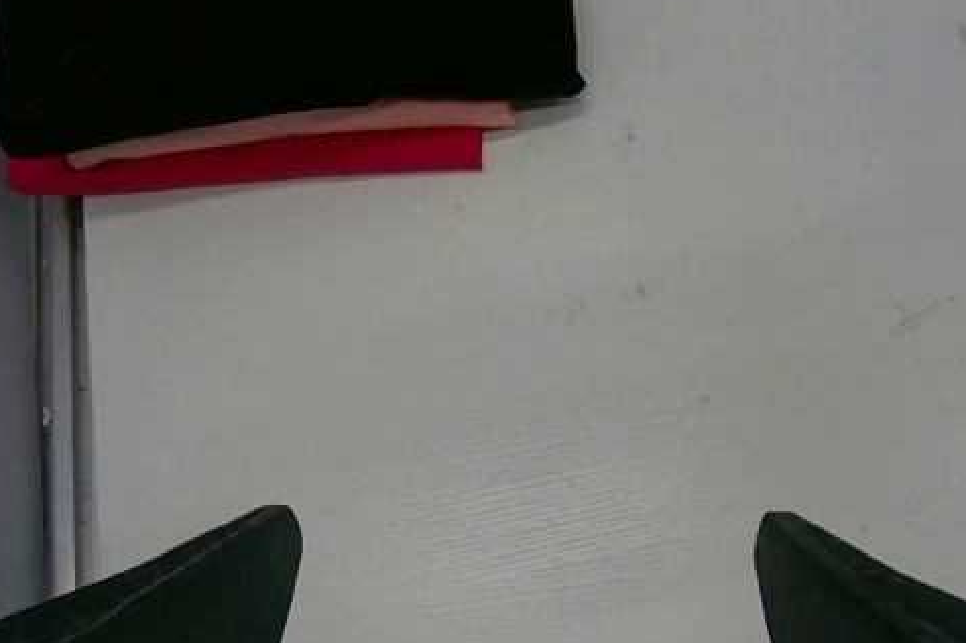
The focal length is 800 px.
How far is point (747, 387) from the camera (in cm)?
37.6
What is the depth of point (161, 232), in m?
0.406
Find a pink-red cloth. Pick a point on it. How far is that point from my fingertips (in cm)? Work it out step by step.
Where the fingertips would meet: pixel (525, 527), depth ~ 14.9 cm
Pink-red cloth: pixel (415, 149), depth ~ 40.0 cm
Ahead = object depth - fingertip depth = 40.0 - 14.9 = 25.1 cm
Right of the fingertips ~ -6.5 cm
Down from the fingertips ~ -16.2 cm
Straight-line distance = sqrt(ahead**2 + right**2 + down**2) = sqrt(25.1**2 + (-6.5)**2 + (-16.2)**2) = 30.6 cm
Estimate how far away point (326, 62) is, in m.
0.355
